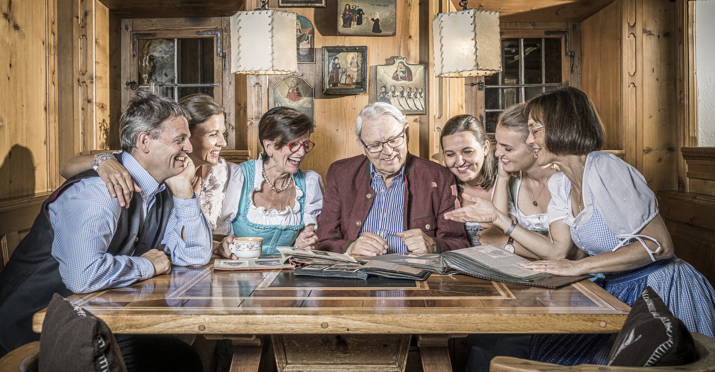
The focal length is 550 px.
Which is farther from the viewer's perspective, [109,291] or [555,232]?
[555,232]

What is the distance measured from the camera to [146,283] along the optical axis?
73.3 inches

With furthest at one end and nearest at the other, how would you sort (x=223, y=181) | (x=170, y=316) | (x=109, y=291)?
(x=223, y=181) → (x=109, y=291) → (x=170, y=316)

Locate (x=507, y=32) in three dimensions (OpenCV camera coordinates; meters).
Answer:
(1.25, -1.28, 4.60)

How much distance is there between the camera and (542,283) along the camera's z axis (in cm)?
177

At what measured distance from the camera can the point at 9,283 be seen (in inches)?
78.3

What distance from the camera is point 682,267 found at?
6.69ft

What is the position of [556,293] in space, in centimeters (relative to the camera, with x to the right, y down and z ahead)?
(61, 33, 170)

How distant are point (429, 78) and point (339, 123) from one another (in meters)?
0.76

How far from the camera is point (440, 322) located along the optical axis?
150cm

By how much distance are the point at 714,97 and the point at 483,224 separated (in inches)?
92.4

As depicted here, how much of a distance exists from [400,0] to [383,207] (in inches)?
79.7

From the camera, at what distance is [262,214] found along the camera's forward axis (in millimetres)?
2874

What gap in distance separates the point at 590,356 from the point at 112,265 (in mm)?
1643

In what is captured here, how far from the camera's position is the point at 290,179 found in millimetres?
3038

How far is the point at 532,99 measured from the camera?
2312mm

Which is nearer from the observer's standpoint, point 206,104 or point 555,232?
point 555,232

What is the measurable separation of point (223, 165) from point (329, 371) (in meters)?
1.50

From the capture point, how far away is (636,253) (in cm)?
194

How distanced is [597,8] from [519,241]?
9.22 feet

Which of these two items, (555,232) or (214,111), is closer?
(555,232)

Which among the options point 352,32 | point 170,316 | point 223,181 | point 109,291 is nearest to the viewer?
point 170,316

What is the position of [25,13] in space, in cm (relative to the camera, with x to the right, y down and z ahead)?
(-228, -119, 380)
